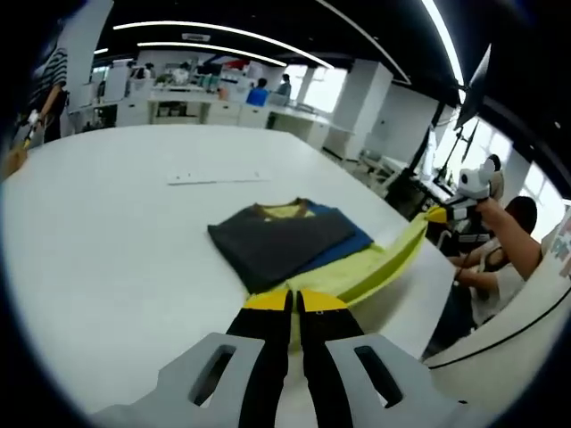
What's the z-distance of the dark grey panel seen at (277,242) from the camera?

0.334 metres.

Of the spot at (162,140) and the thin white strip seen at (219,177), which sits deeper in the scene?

The spot at (162,140).

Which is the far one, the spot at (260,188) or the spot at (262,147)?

The spot at (262,147).

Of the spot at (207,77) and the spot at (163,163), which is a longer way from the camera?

The spot at (207,77).

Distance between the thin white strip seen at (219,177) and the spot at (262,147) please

0.350 metres.

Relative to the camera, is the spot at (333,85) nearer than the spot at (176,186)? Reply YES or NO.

NO.

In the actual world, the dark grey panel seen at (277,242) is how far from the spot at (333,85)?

5.384 metres.

